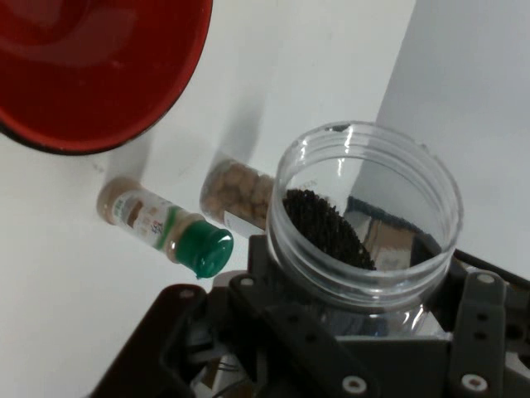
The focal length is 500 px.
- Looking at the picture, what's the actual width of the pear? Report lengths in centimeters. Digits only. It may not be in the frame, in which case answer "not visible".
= not visible
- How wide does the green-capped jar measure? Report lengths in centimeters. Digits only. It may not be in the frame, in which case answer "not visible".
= 3.3
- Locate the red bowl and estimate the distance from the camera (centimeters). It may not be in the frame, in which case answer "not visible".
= (91, 75), 29.4 cm
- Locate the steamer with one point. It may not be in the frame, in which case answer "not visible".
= not visible
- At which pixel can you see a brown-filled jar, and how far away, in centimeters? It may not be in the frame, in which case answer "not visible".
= (240, 194), 46.1 cm
